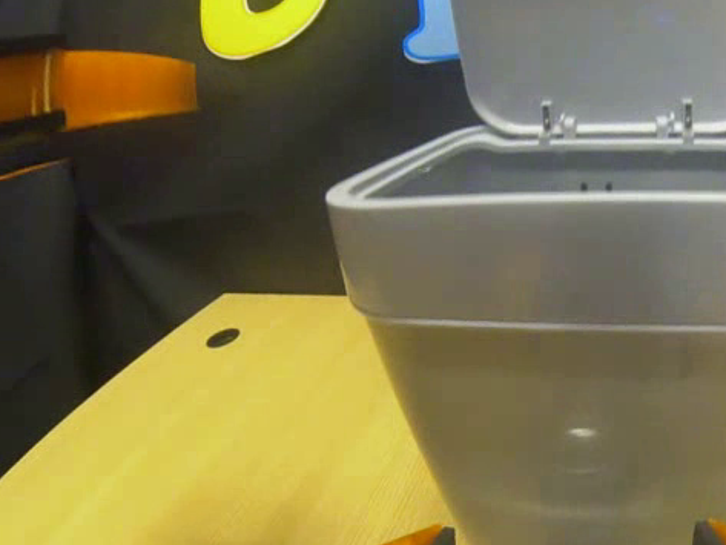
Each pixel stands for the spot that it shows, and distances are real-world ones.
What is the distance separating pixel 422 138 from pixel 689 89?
357 millimetres

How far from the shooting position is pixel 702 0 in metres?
0.20

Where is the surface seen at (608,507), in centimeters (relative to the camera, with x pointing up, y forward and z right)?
(-11.3, 16.5, 9.5)

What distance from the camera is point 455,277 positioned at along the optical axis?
0.450 feet

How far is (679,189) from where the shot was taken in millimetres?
247

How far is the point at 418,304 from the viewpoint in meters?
0.15

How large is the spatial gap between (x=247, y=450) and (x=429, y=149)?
0.36 metres

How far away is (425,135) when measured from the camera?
559 mm

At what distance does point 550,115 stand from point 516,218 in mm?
195

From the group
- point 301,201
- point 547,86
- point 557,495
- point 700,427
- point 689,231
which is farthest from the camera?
point 301,201

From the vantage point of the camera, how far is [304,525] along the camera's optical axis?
1.142 feet

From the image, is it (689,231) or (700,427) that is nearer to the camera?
(689,231)

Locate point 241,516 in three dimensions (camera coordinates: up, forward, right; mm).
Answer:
(-221, 372, -127)

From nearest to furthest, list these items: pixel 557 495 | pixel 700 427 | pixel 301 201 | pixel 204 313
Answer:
1. pixel 700 427
2. pixel 557 495
3. pixel 301 201
4. pixel 204 313

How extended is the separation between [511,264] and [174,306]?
35.24 inches

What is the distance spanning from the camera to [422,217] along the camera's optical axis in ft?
0.44

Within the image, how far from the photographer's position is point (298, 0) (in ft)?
1.83

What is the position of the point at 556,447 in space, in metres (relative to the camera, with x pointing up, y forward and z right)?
(-0.072, 0.158, 0.067)

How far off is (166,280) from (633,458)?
892 mm

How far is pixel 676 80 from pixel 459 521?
1.030 ft

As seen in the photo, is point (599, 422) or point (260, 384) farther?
point (260, 384)

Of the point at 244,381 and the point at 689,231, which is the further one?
the point at 244,381

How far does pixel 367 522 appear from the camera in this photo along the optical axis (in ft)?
1.10
